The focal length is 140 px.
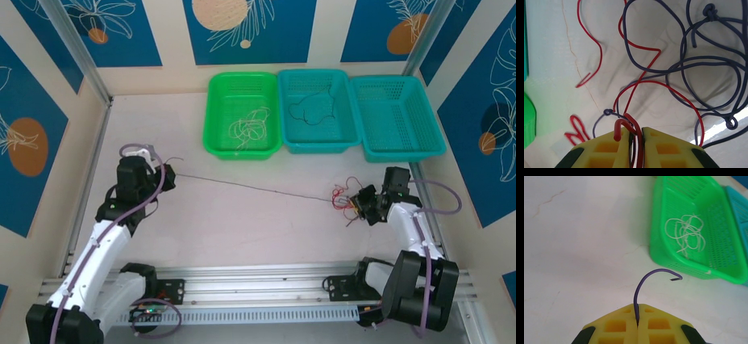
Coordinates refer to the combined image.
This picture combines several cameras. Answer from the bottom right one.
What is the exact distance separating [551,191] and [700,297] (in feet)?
1.41

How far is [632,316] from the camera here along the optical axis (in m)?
0.07

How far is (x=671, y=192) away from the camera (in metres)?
0.48

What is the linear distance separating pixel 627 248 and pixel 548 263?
6.20 inches

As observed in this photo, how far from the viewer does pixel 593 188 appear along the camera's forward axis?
0.34m

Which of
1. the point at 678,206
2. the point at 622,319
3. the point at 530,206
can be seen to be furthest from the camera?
the point at 678,206

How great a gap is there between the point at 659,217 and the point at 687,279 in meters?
0.19

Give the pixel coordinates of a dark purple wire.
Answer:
(635,298)

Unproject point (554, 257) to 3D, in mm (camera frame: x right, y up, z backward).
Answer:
(-143, 4, -239)

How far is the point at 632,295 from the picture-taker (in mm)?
278

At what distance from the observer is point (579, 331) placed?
215 millimetres

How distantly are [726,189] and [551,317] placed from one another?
591mm

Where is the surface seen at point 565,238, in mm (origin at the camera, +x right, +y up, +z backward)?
(-135, 41, -260)

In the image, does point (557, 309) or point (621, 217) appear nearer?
point (557, 309)

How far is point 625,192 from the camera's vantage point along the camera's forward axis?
0.38 meters

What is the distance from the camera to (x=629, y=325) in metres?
0.07

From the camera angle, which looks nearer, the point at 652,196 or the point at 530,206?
the point at 530,206

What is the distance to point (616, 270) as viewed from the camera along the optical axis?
28.3cm
